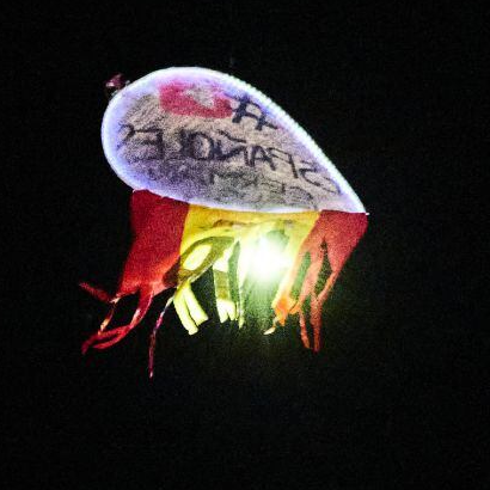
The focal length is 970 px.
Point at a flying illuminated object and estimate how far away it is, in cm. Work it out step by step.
Position in the image: (221, 204)
Edge pixels: (136, 80), (317, 349)
Size in pixels = √((317 - 136)² + (349 - 80)²) = 324 px
Real size ≈ 100.0 cm
Distance from the camera = focal length × real size / size in pixels = 970 × 100.0 / 324 = 299.4 cm
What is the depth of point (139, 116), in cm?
294.6
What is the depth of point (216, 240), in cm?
306.0
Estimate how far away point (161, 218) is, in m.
2.97
